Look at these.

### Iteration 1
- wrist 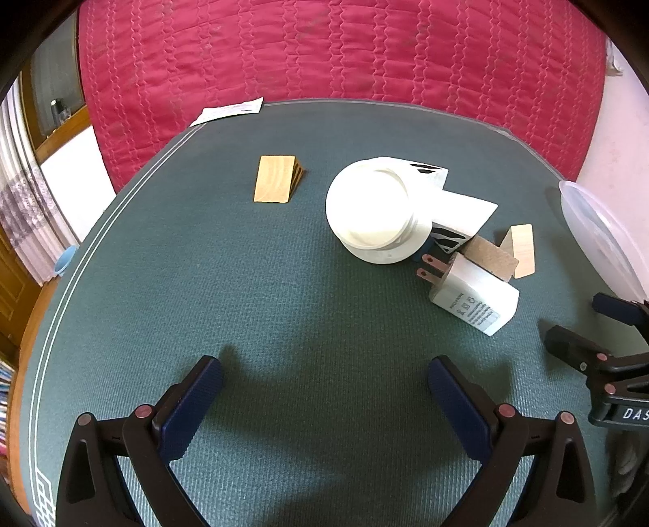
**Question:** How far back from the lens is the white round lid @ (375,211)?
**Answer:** ~125 mm


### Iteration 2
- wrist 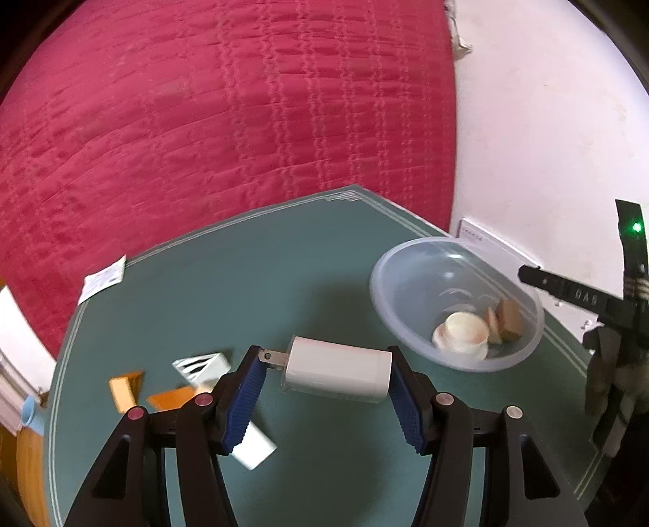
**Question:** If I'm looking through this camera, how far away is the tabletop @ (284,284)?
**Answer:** ~347 mm

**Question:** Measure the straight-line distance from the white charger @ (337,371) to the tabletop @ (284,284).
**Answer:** ~264 mm

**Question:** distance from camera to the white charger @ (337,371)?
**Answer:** ~93 mm

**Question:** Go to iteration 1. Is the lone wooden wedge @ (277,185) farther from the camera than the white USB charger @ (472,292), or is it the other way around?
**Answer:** the lone wooden wedge


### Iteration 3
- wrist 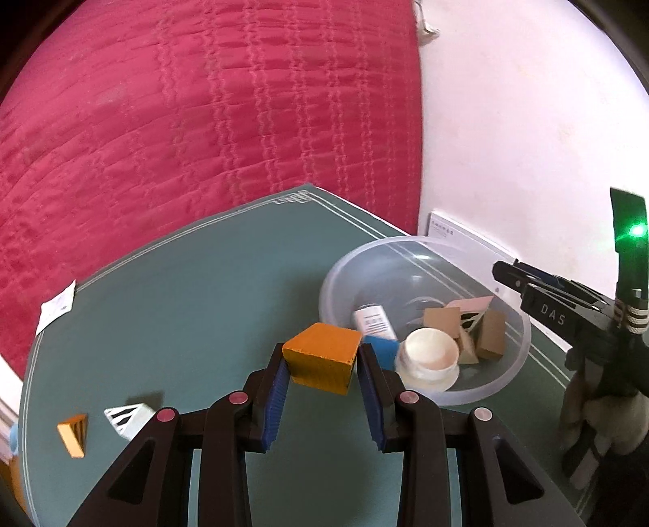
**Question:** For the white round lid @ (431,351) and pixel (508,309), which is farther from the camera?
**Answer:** pixel (508,309)


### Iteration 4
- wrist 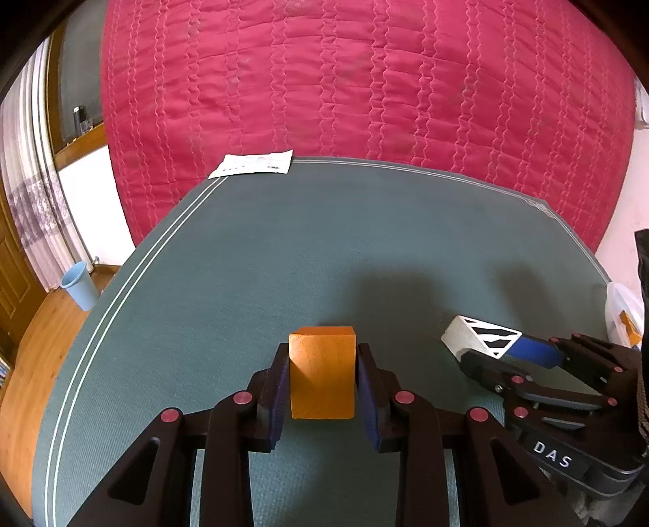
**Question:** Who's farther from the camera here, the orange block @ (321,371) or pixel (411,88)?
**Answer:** pixel (411,88)

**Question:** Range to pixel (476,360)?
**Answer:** ~129 mm

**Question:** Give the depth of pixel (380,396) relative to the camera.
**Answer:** ~76 mm


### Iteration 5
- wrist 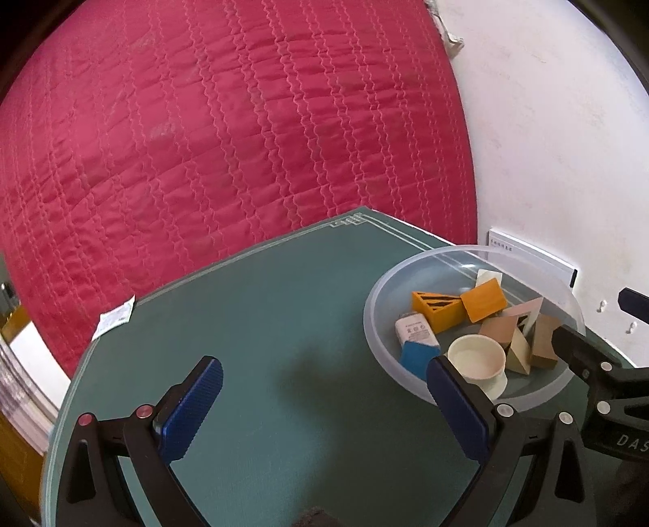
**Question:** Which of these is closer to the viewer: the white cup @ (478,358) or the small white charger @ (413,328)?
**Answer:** the white cup

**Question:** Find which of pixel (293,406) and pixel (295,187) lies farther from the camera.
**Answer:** pixel (295,187)

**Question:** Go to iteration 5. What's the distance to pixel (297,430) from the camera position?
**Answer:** ~179 mm

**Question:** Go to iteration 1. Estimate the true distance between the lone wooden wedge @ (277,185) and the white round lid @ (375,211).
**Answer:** ~99 mm

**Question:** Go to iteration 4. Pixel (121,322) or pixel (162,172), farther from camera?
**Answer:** pixel (162,172)

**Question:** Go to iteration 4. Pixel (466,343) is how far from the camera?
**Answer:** ~142 mm

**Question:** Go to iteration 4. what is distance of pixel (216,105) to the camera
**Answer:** ~399 mm

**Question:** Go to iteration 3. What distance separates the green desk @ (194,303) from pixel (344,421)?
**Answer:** ~238 mm

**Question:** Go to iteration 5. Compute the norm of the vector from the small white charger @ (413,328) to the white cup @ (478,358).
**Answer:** ~66 mm

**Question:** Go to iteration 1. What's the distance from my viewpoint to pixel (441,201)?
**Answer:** ~141 mm

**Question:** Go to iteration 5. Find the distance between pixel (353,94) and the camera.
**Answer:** ~514 mm

